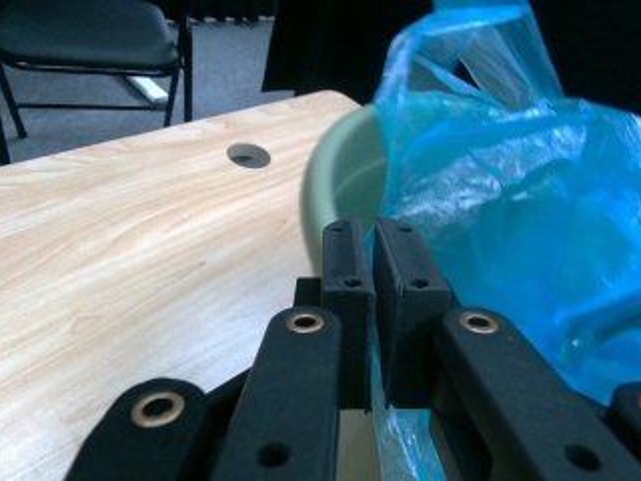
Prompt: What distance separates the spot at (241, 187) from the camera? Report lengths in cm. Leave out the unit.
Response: 45.5

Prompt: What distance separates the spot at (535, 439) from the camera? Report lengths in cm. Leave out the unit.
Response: 4.8

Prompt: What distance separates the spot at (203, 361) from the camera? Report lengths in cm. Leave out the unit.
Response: 30.4

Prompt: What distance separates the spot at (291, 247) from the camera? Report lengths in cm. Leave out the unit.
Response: 40.8

